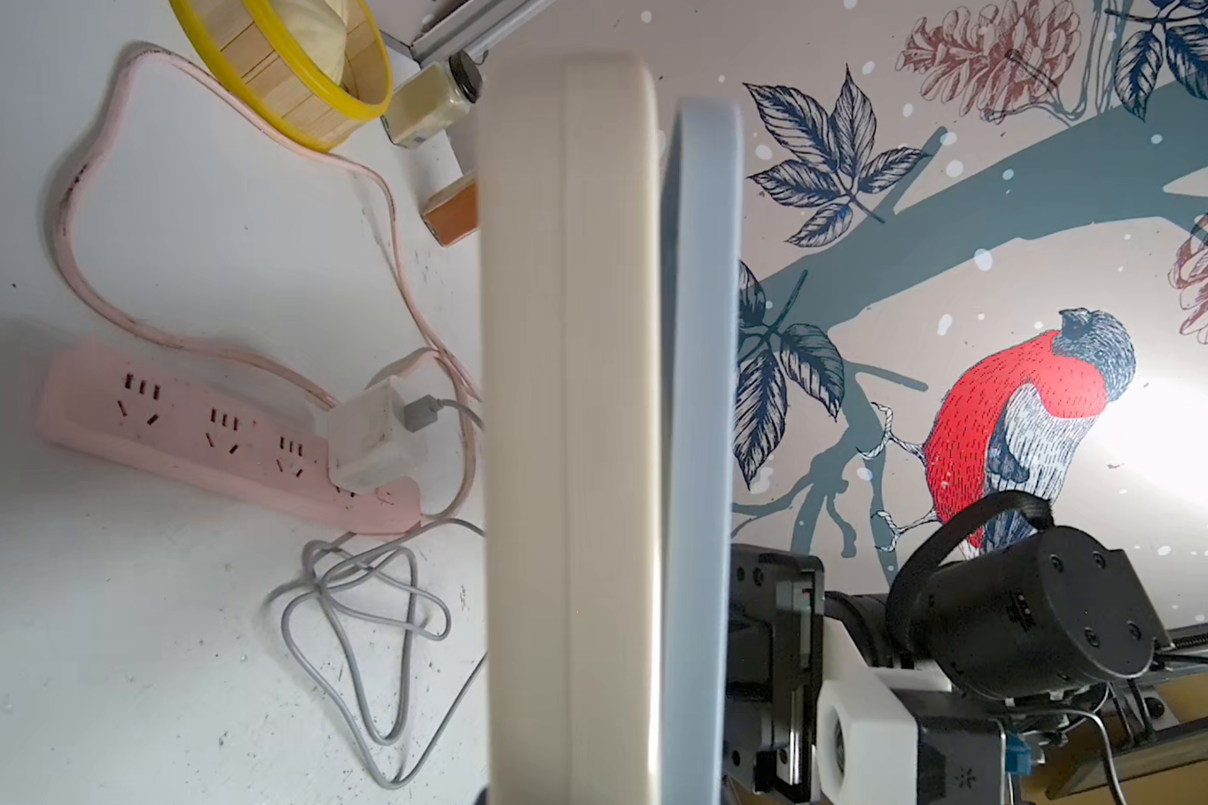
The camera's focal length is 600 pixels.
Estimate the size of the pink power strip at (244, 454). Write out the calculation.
True size ≈ 24.1 cm
Opposite edges: (46, 382), (420, 518)
Apparent size = √((420 - 46)² + (518 - 382)²) = 398 px
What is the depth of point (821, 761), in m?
0.203
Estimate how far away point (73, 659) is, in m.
0.260
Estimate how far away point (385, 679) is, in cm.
41.3
